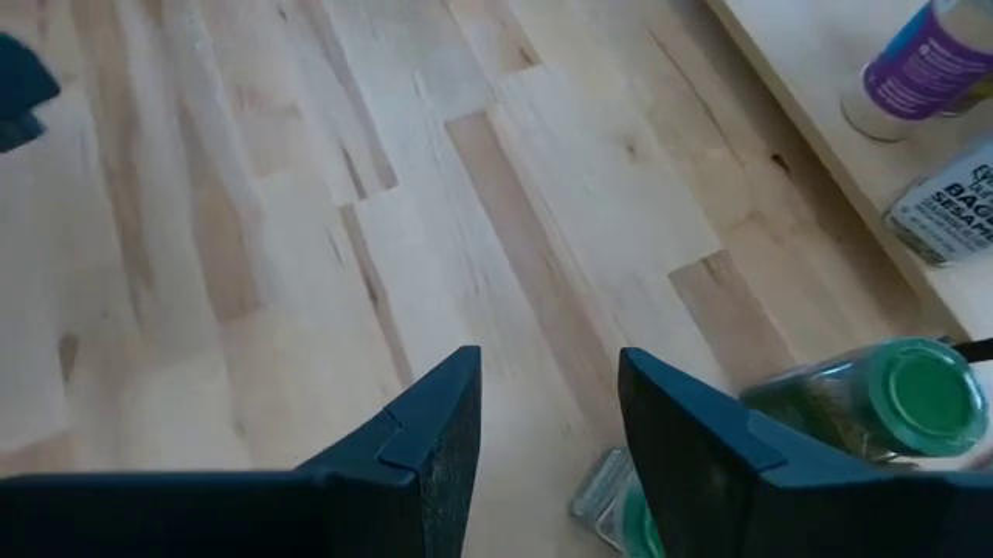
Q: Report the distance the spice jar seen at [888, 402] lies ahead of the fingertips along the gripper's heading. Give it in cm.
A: 6
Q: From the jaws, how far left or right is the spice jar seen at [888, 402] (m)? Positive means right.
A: 0.13
